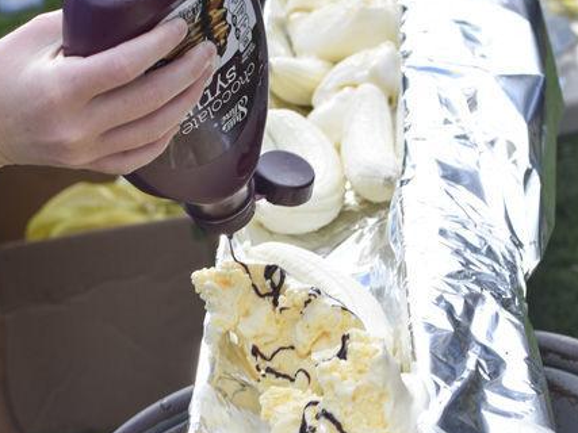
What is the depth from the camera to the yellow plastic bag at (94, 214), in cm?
283.6
